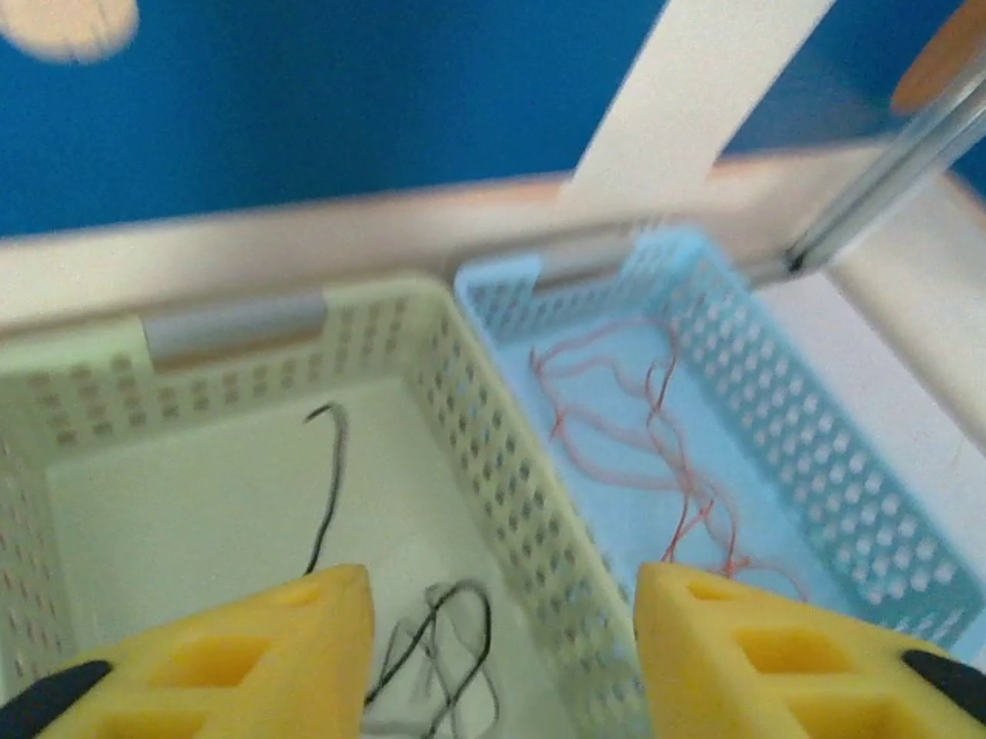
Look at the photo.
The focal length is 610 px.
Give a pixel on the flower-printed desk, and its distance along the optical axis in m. No flower-printed desk in view, so I can't say.
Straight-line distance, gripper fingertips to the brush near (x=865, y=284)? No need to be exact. This image doesn't seem to have a brush in it.
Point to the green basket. (x=493, y=447)
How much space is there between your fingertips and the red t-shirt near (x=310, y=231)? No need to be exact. The camera can't see the red t-shirt from here.
